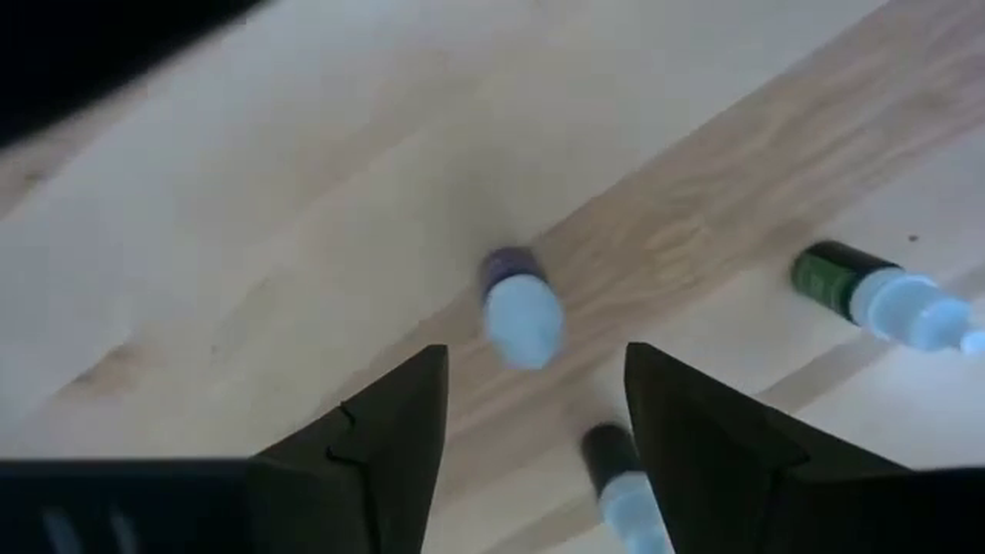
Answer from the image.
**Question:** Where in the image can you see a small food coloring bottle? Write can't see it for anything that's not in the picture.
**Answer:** 520,308

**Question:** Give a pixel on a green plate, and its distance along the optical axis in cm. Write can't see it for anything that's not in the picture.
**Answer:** can't see it

